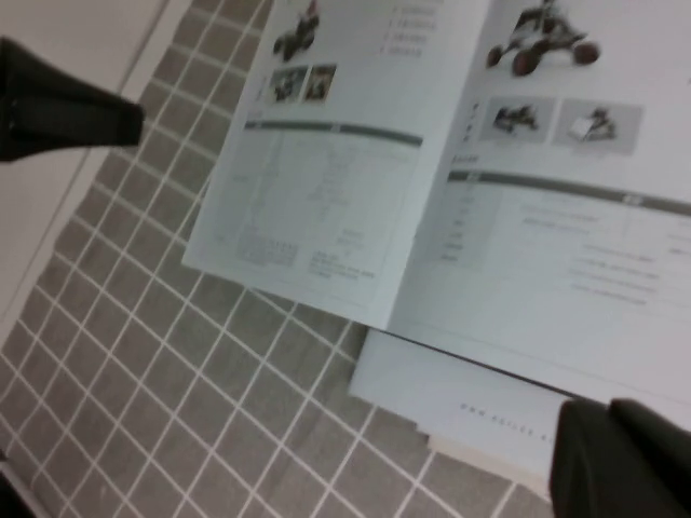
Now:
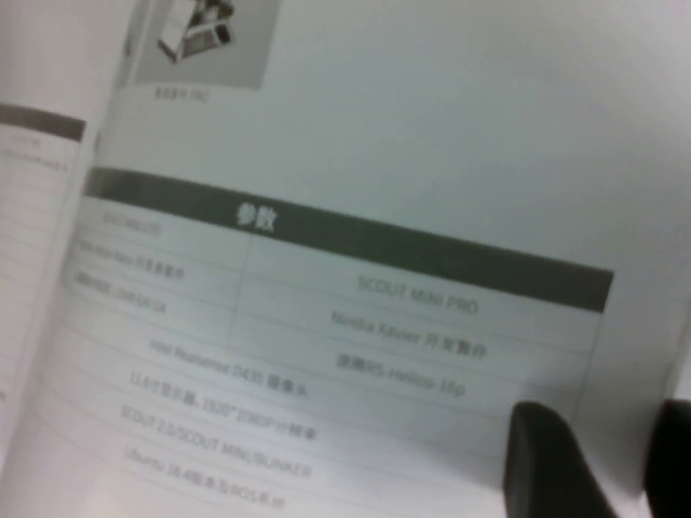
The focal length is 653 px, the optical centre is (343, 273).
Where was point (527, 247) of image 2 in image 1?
out of view
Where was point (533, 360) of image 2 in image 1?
out of view
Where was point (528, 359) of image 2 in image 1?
out of view
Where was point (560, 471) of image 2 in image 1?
on the gripper
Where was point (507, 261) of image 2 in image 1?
out of view
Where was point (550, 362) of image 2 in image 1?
out of view
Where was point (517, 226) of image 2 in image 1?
out of view
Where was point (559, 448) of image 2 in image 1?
on the gripper
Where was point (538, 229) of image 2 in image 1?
out of view
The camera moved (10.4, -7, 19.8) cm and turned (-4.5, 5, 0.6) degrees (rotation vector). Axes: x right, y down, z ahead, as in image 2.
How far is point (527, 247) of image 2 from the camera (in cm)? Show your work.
Same point in image 1: out of view, so can't triangulate
Depth by eye ≈ 11.3 cm
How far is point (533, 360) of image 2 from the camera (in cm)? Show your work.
Same point in image 1: out of view, so can't triangulate
Depth by eye ≈ 11.5 cm
